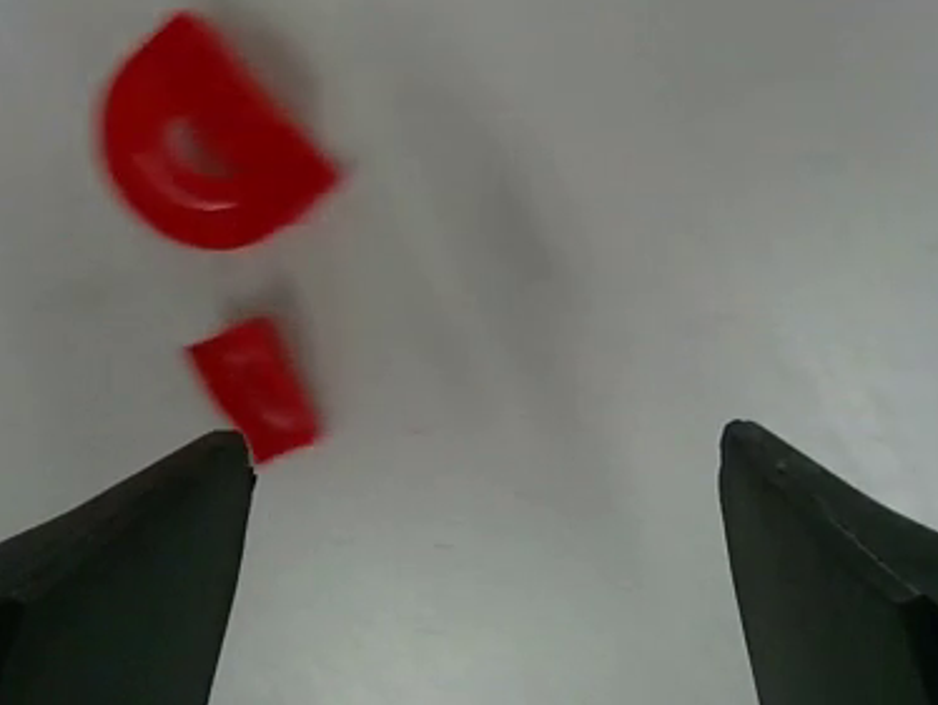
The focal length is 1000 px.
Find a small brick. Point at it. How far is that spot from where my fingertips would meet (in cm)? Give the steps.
Where the fingertips would meet: at (484, 449), depth ~ 14.9 cm
Small brick: at (257, 390), depth ~ 22.3 cm
Ahead = object depth - fingertip depth = 22.3 - 14.9 = 7.4 cm
Right of the fingertips ~ -5.4 cm
Down from the fingertips ~ -0.4 cm
Total distance = sqrt(ahead**2 + right**2 + down**2) = sqrt(7.4**2 + (-5.4)**2 + (-0.4)**2) = 9.2 cm
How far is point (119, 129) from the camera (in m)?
0.21
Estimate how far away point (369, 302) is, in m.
0.23
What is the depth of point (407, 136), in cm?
22.7
